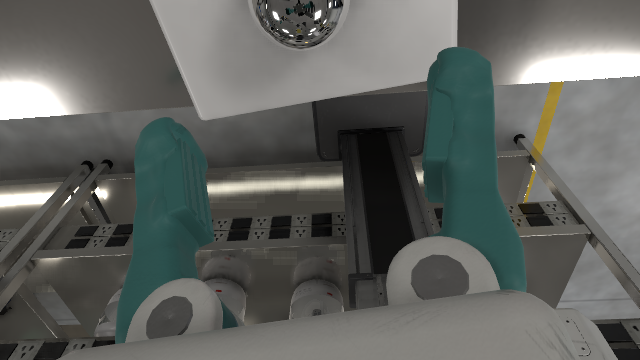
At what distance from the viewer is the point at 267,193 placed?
1669mm

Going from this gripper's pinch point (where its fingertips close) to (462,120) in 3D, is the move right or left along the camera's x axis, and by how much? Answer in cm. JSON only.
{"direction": "right", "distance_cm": 3.7}

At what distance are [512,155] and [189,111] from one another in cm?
133.1

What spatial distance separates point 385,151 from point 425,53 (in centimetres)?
104.7

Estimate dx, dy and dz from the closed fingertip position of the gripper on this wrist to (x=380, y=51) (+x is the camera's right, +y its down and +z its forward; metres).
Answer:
(0.040, -0.055, 0.107)

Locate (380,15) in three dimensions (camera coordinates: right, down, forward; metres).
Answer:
(0.034, -0.092, 0.216)

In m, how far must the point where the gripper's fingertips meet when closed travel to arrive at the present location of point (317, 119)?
1.252

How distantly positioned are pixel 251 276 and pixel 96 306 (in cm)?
62.3

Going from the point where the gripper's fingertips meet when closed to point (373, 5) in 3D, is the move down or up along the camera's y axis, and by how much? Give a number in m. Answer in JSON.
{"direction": "up", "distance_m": 0.075}

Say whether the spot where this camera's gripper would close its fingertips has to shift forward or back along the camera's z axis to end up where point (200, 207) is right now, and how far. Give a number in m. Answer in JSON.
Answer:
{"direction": "back", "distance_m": 0.018}

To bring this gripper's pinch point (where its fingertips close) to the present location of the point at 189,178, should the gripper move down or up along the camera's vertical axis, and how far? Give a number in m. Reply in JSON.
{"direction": "down", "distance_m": 0.021}

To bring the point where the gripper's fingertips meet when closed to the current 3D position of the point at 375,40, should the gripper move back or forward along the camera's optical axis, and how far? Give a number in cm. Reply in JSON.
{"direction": "forward", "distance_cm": 10.3}

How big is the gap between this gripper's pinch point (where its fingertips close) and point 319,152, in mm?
1321

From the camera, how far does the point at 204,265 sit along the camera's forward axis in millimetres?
1293

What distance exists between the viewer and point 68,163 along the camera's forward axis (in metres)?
1.783

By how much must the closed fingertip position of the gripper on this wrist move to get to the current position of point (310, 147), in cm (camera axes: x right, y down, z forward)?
(-3.8, -12.3, 159.4)

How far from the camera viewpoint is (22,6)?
381 millimetres

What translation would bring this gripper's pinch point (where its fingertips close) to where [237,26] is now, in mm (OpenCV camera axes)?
(-43, -67, 100)

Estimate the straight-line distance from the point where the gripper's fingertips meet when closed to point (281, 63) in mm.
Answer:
124

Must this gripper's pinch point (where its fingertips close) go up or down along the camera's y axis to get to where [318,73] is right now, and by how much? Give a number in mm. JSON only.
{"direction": "up", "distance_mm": 44}
